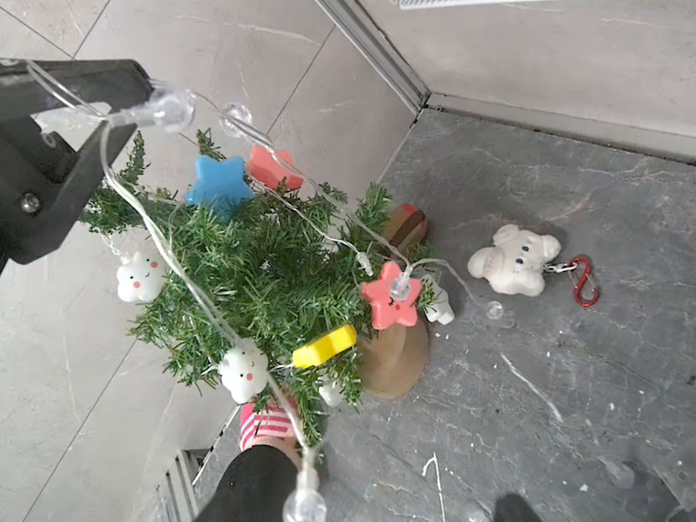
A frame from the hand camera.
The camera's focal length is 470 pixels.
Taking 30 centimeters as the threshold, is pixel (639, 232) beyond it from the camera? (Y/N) Y
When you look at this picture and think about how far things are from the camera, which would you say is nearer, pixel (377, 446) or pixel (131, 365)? pixel (377, 446)
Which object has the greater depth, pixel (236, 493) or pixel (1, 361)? pixel (1, 361)
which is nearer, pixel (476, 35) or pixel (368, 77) pixel (476, 35)
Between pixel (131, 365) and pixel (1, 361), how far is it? 16.0 centimeters
